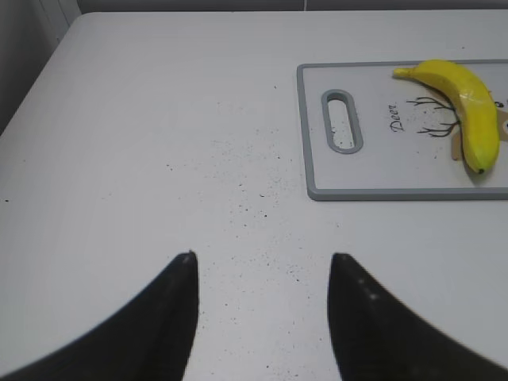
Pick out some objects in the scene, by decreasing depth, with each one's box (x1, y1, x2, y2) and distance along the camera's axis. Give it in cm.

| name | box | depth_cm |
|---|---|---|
| yellow banana | [394, 60, 500, 174] | 43.4 |
| gray cutting board | [297, 60, 508, 201] | 42.7 |

